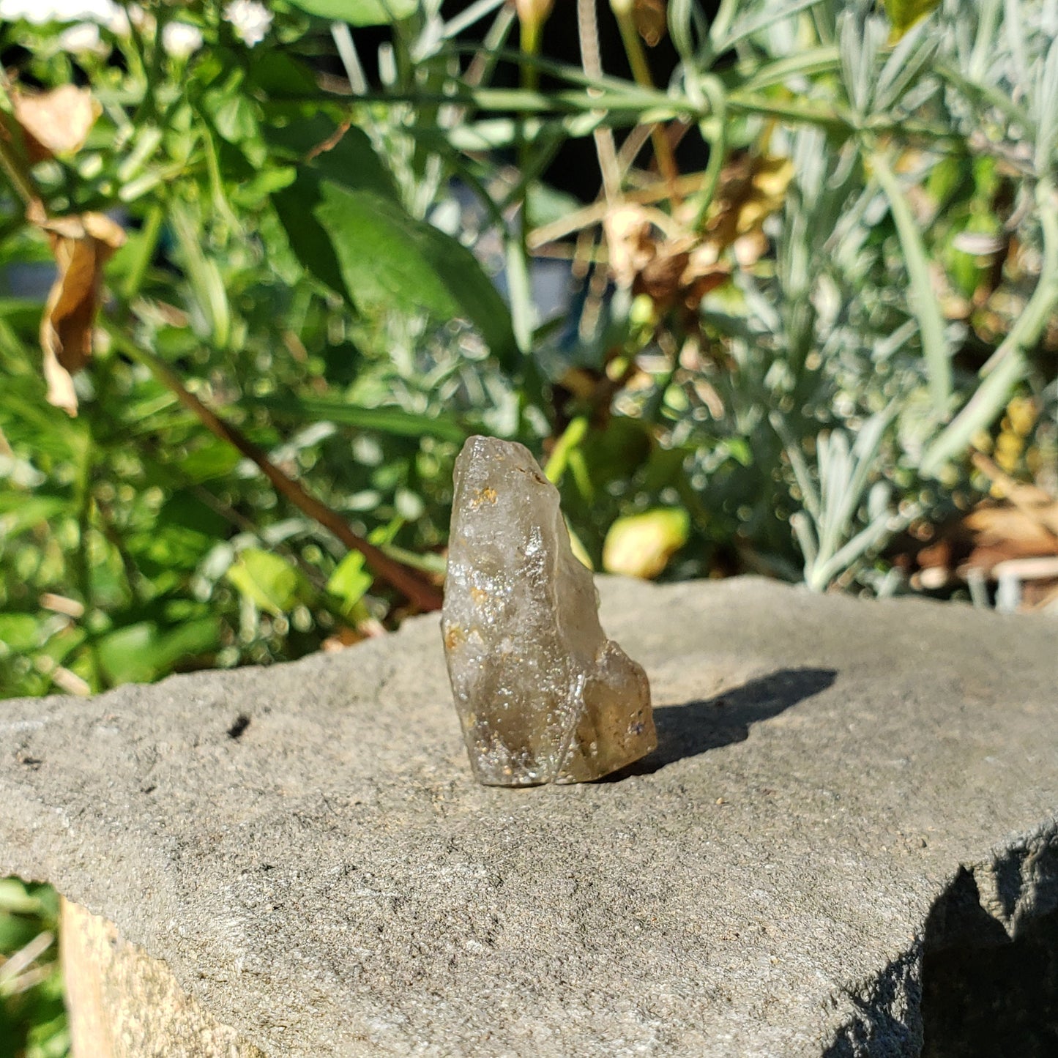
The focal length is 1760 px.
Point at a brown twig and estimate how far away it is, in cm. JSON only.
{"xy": [296, 489], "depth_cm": 30.3}
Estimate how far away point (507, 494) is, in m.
0.24
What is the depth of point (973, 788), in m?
0.24
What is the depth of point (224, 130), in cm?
27.6
